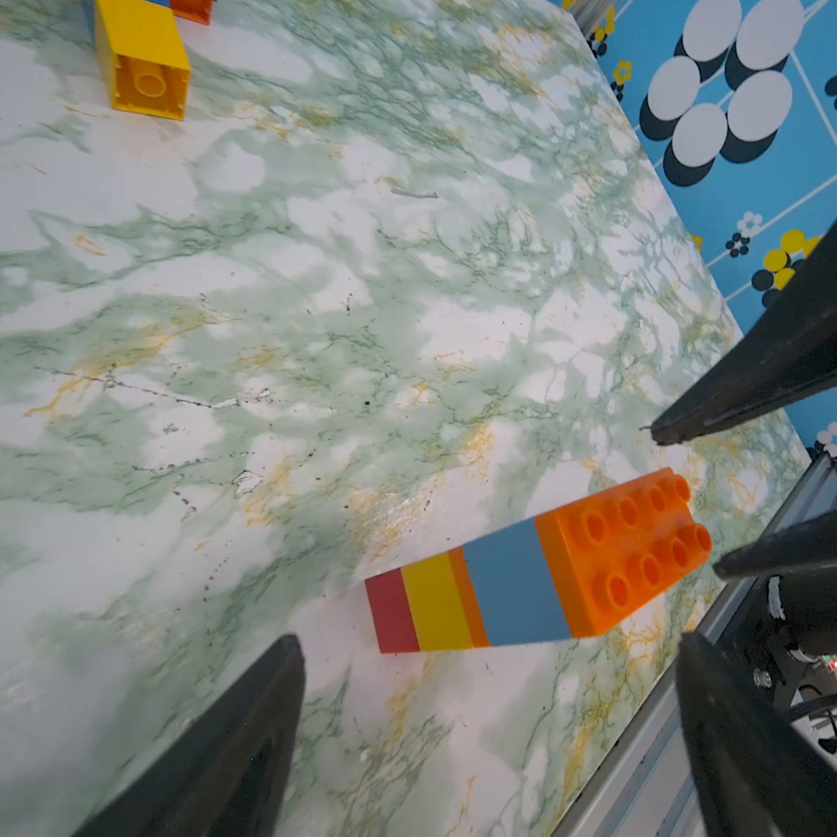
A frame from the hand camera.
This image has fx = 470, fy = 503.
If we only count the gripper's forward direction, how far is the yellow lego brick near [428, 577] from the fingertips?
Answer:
6.9 cm
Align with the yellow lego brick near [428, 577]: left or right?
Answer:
left
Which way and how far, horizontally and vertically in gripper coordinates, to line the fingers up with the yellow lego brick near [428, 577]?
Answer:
2.0 cm to the left, 5.2 cm down
